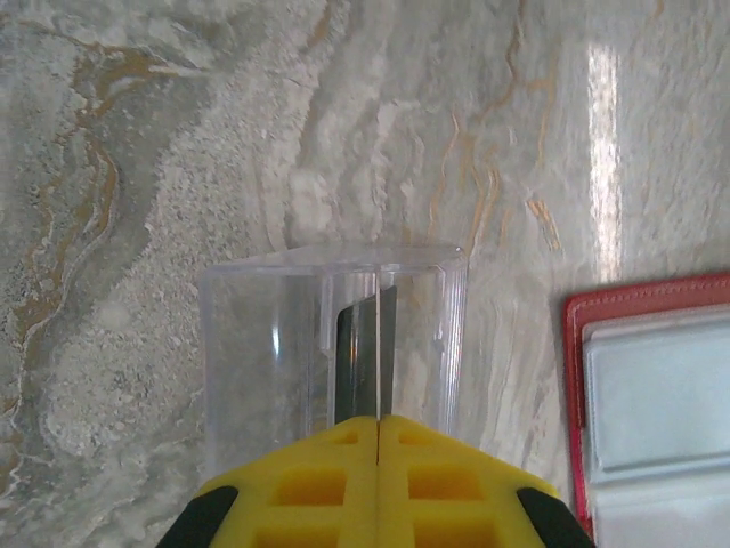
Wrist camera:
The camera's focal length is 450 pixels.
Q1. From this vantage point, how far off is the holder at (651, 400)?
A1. It's about 7.1 inches away.

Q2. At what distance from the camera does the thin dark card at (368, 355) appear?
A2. Estimated at 5.2 inches.

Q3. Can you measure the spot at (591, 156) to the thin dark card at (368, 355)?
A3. My estimate is 4.7 inches.

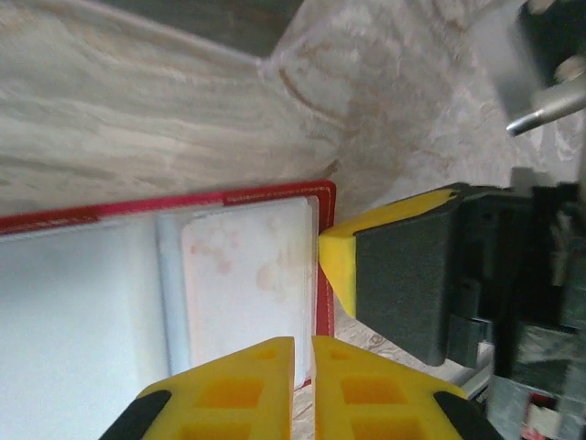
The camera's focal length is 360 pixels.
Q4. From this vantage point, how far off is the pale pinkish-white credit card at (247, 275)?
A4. It's about 5.7 inches away.

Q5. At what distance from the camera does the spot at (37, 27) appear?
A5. Estimated at 3.8 inches.

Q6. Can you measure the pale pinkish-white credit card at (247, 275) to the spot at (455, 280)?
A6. My estimate is 3.1 inches.

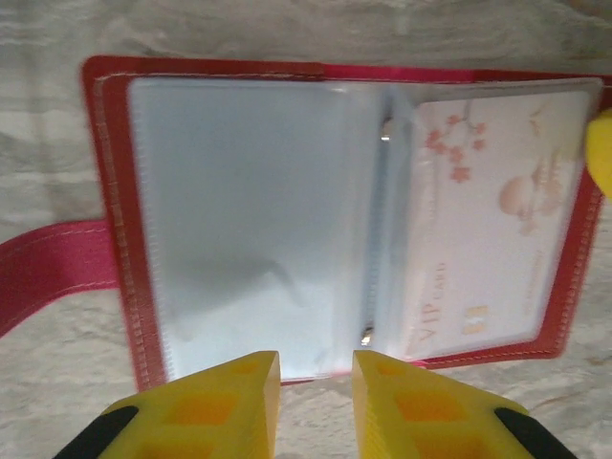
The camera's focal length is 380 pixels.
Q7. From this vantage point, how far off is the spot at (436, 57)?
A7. It's about 4.1 inches away.

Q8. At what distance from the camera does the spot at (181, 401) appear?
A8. Estimated at 2.7 inches.

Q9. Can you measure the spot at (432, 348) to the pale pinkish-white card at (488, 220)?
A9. My estimate is 1.9 inches.

